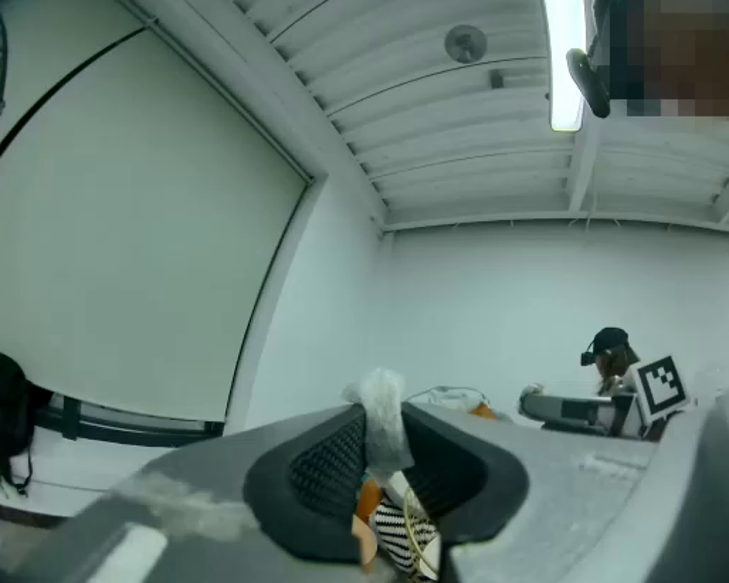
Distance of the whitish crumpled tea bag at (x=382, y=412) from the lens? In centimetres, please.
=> Approximately 10.0 cm
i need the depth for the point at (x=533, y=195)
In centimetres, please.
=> Approximately 156.9 cm
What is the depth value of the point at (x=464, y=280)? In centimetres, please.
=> Approximately 183.0 cm
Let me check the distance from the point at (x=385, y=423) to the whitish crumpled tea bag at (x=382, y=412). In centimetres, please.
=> Approximately 0.6 cm
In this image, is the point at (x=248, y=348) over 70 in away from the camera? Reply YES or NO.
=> NO
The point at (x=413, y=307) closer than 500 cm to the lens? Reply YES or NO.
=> YES
